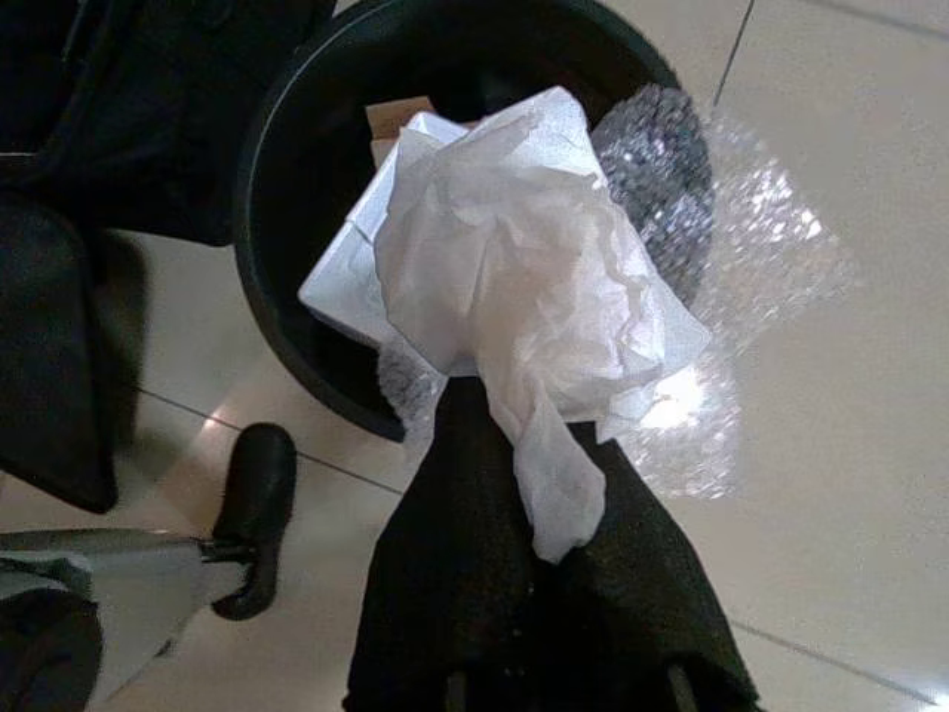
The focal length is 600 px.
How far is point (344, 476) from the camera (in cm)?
56.9
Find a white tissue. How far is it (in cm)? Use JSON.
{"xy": [522, 282], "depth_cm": 7.9}
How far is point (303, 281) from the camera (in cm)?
34.6
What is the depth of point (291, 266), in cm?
34.0
